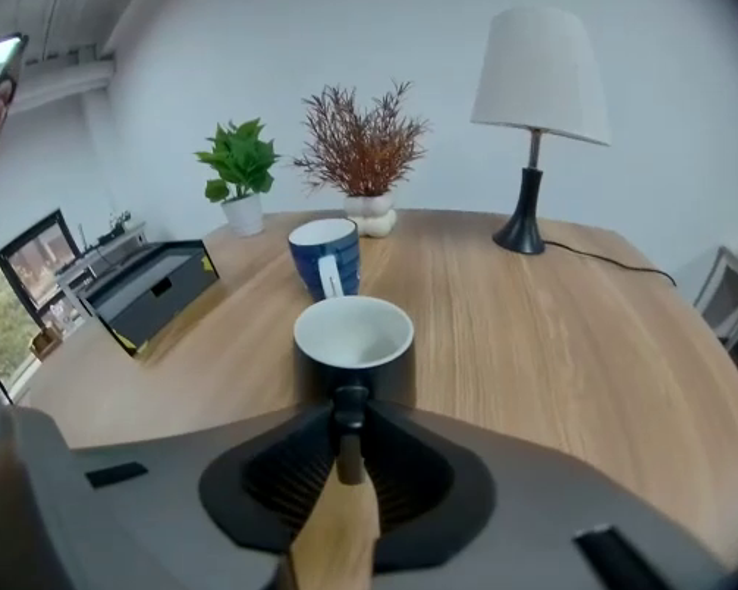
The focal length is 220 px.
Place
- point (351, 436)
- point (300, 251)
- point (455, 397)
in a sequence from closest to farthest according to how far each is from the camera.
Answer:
point (351, 436)
point (455, 397)
point (300, 251)

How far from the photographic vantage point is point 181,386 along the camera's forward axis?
0.181 metres

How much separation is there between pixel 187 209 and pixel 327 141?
6.370 feet

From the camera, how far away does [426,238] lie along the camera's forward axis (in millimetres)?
406

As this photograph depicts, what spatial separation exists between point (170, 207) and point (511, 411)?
8.343ft

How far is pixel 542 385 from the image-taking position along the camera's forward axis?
6.58 inches

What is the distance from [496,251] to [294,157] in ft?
3.564

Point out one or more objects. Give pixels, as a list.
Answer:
- black cup [351,342]
- worktop [583,345]

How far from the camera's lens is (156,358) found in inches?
8.22

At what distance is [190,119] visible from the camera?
0.965 m

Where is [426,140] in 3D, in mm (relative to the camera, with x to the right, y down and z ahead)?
(237, -610, 766)

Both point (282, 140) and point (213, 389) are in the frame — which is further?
point (282, 140)

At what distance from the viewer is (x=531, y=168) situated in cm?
28.5

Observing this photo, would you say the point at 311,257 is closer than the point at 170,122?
Yes

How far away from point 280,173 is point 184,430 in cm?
126.0

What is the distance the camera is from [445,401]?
0.556 ft

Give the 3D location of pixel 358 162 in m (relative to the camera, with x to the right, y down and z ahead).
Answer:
(-0.014, -0.221, 0.335)

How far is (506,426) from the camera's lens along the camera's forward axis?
0.146m
